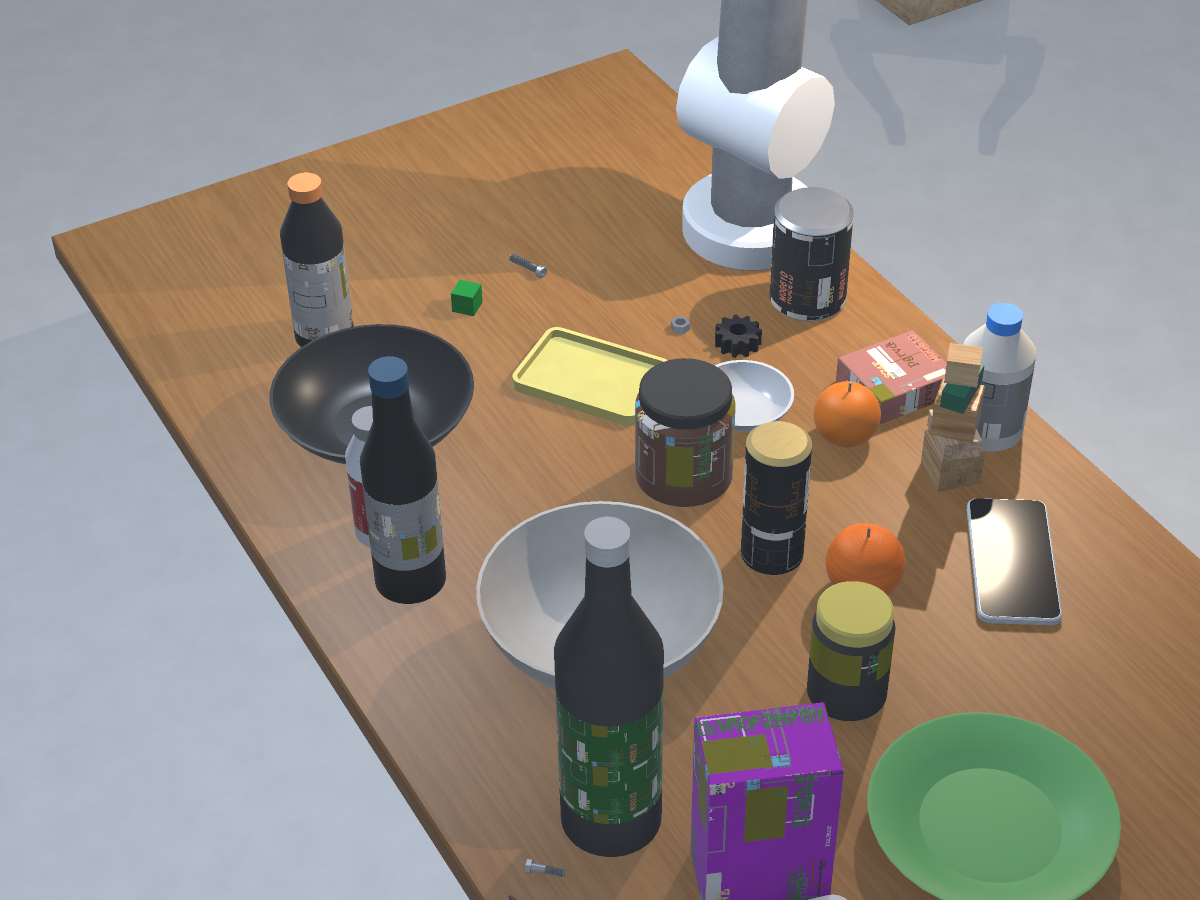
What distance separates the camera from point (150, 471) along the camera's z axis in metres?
2.819

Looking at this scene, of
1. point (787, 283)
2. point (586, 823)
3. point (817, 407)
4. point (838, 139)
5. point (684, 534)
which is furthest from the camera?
point (838, 139)

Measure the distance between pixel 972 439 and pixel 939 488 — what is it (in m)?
0.063

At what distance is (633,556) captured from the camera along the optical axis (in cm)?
170.5

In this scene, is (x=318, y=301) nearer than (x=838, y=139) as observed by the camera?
Yes

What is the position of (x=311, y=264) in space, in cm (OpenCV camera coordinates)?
(-26.3, -16.9, 187.3)

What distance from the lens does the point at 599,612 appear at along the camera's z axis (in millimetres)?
1371

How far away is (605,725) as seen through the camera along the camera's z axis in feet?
4.640

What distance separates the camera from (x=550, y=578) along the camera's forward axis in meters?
1.699

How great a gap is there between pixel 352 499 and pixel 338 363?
212 mm

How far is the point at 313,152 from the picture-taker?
7.181ft

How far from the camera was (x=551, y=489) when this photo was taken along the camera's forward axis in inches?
71.05

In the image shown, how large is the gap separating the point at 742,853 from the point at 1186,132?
2.289 m

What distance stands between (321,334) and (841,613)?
626 millimetres

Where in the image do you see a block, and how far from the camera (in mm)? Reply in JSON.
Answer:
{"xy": [955, 420], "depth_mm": 1744}

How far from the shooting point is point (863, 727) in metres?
1.604

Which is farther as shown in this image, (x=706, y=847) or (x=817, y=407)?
(x=817, y=407)

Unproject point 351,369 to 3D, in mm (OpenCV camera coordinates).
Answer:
(-230, -75, 1903)
